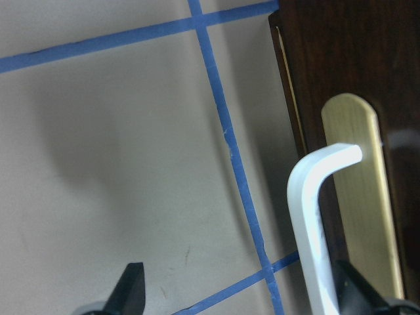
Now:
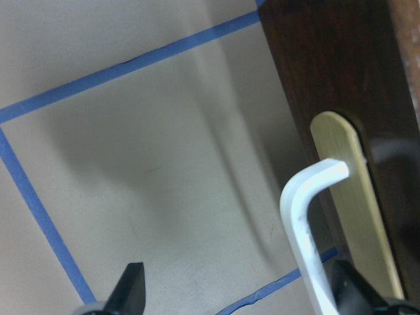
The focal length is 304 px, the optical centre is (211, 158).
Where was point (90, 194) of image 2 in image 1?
out of view
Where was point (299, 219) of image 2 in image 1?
moved
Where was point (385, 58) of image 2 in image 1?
moved
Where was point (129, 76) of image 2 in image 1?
[36, 68]
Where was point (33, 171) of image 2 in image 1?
out of view
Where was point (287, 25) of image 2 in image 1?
moved
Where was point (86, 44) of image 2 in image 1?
out of view
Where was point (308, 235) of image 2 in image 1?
moved
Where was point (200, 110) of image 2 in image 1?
[117, 115]
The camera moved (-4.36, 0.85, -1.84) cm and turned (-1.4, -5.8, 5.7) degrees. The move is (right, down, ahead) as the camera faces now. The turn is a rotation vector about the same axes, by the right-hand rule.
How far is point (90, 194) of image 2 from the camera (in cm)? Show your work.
Match in image 1: out of view, so can't triangulate
Depth ~ 25.2 cm
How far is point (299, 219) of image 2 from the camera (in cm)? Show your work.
Match in image 1: it moved, so can't triangulate
Depth ~ 12.8 cm
